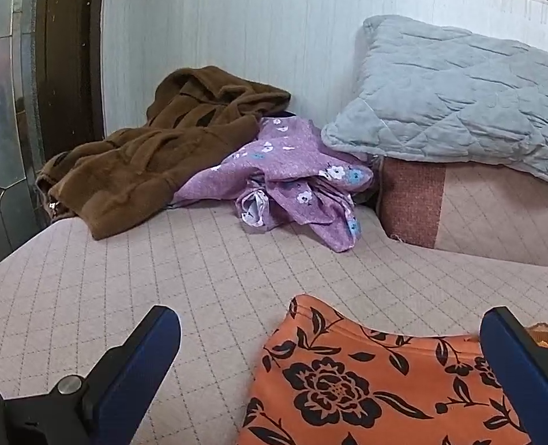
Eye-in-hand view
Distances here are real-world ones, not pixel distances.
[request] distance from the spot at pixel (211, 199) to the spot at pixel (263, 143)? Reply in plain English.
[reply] Somewhere around 12.9 cm.
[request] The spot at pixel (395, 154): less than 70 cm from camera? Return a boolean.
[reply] True
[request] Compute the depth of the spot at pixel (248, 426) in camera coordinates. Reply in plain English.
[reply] It's roughly 21.4 cm from the lens.
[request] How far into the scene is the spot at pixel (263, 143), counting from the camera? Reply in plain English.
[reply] The depth is 54.8 cm.
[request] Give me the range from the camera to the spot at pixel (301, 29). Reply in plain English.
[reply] That's 73.9 cm.
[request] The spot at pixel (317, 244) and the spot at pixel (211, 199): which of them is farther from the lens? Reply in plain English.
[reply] The spot at pixel (211, 199) sits farther back.
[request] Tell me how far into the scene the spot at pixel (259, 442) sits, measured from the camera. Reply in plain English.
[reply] Roughly 20.1 cm.
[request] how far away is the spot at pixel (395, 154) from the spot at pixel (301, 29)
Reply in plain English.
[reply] Roughly 45.3 cm in a straight line.
